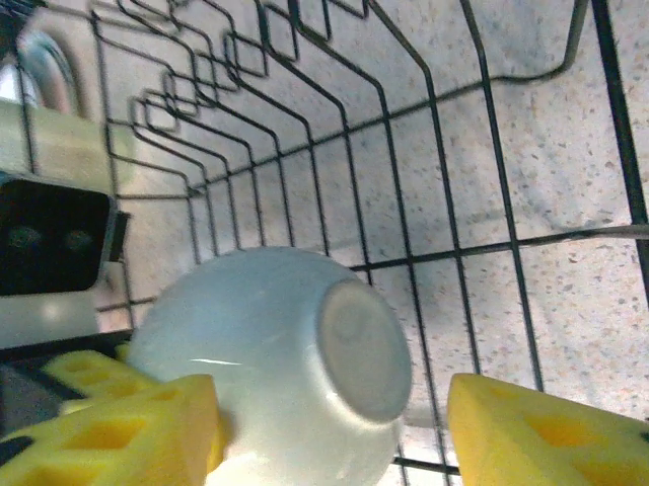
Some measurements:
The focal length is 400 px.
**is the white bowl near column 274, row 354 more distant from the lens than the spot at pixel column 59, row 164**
No

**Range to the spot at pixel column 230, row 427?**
0.107 m

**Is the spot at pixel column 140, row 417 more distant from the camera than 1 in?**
Yes

